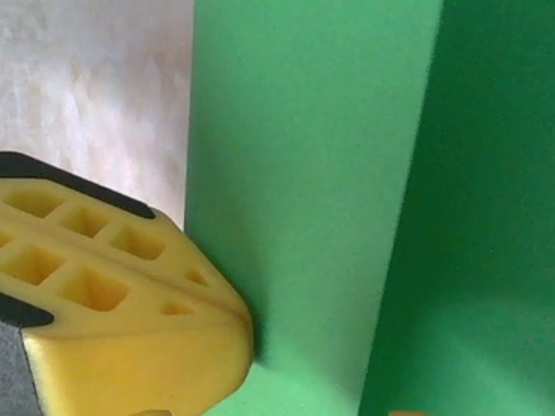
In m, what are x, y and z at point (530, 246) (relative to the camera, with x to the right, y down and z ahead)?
(0.040, 0.006, 0.094)

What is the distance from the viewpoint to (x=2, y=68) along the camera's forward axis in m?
0.416

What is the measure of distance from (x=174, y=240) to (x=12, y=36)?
0.315 meters

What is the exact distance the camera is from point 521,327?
0.318ft

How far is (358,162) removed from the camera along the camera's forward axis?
0.090m

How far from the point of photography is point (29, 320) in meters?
0.093

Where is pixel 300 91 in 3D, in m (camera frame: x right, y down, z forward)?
(0.004, -0.019, 0.099)

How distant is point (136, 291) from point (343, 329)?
0.038 metres

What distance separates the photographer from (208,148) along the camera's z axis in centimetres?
12.1

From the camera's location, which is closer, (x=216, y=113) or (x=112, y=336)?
(x=112, y=336)

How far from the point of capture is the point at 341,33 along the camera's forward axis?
3.58 inches

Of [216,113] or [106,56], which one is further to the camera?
[106,56]

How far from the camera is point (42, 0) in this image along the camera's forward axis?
0.312m

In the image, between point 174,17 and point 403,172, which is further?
point 174,17

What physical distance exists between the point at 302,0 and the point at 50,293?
2.53 inches

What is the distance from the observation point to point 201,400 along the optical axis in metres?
0.111

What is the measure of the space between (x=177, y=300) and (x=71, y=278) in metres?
0.019

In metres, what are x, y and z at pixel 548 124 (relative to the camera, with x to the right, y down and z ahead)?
(0.040, -0.012, 0.088)

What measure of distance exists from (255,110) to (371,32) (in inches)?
1.15

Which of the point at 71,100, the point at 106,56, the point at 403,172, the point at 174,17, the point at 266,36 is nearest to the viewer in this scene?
the point at 403,172

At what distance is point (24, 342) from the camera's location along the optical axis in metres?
0.091

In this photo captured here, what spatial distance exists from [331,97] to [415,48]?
0.055 ft

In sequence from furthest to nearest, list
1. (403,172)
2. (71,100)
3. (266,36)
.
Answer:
1. (71,100)
2. (266,36)
3. (403,172)
